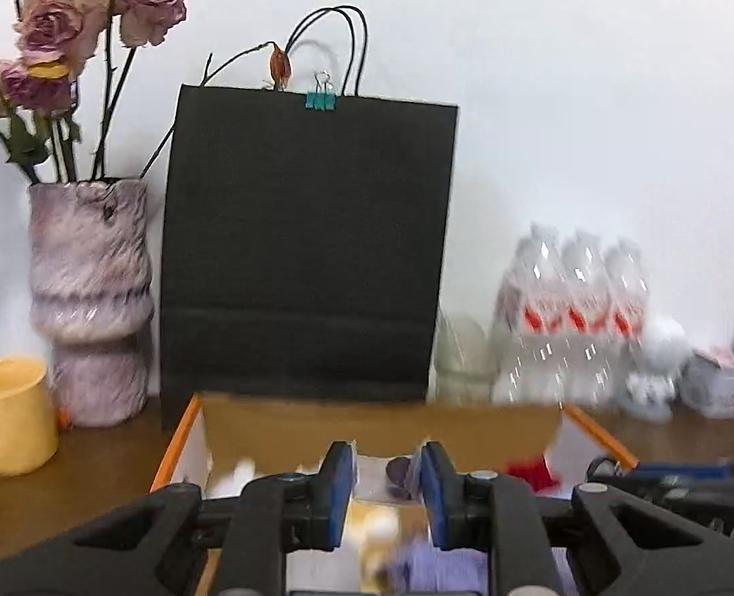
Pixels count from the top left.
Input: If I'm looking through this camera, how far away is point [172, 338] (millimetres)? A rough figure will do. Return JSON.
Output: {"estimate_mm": 437}
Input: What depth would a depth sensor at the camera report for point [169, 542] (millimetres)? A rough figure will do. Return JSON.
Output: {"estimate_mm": 70}
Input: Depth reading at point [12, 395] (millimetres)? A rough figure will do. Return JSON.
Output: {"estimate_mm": 337}
